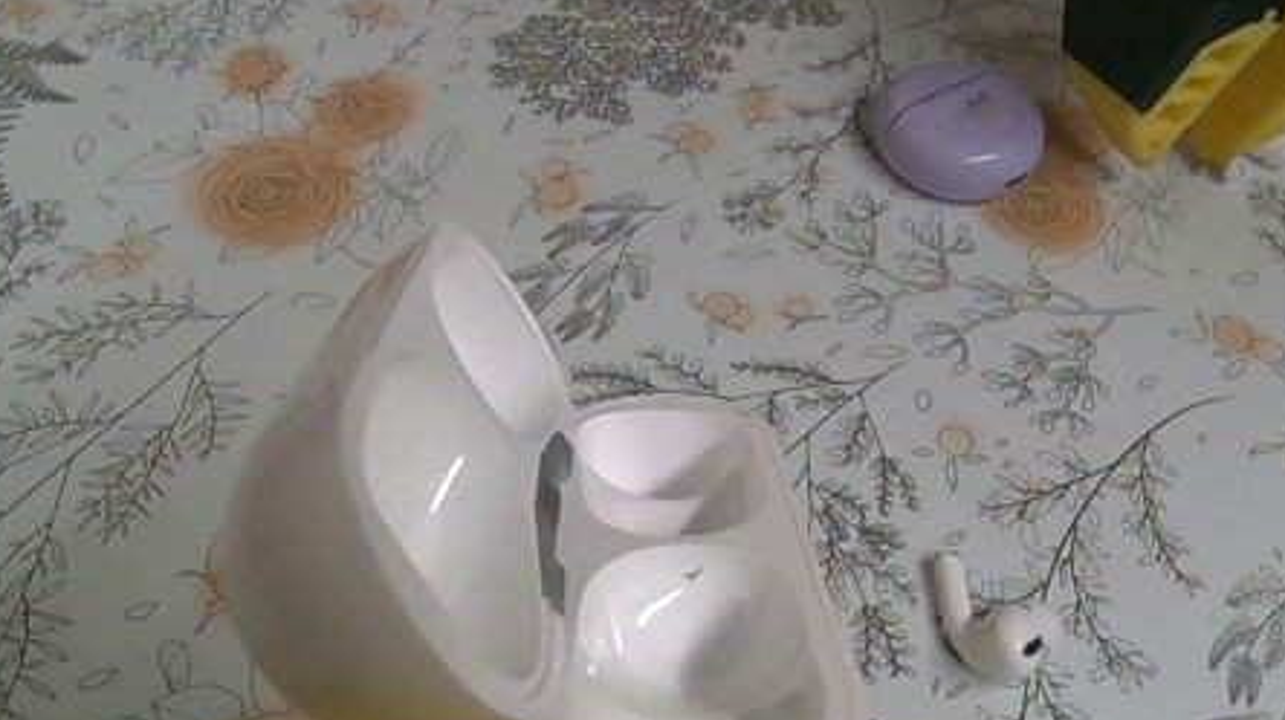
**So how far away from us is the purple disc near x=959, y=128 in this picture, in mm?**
approximately 323 millimeters

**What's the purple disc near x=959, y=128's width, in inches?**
approximately 1.8 inches

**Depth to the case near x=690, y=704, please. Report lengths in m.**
approximately 0.072 meters

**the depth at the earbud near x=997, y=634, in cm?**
approximately 22.9 centimeters

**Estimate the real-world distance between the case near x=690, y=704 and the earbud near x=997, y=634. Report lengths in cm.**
approximately 17.3 centimeters

